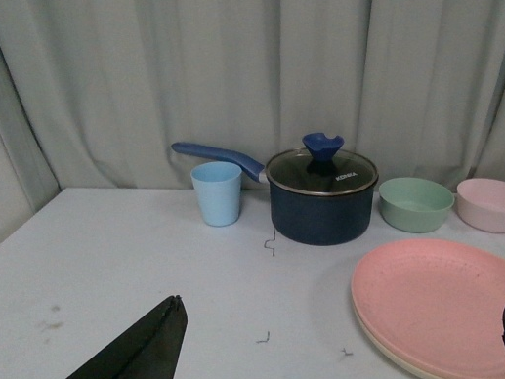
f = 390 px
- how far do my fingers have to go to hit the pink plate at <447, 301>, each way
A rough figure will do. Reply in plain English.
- The move that takes the tool tip to the pink plate at <447, 301>, in its own frame, is 17cm to the right, 25cm down and 27cm forward.
